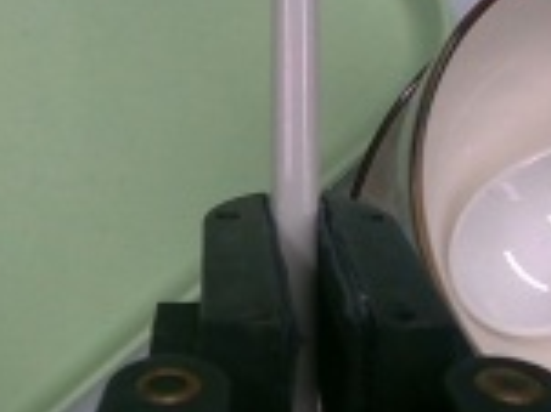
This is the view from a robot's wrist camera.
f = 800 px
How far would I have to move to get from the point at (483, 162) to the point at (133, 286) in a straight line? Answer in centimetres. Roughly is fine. About 10 centimetres.
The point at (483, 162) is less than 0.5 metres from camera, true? yep
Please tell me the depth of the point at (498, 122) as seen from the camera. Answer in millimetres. Its depth is about 204 millimetres.
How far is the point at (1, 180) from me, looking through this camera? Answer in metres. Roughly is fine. Roughly 0.22 metres from the viewpoint.
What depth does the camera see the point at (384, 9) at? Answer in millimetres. Its depth is about 241 millimetres.
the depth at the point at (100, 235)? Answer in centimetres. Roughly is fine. The depth is 22 centimetres.
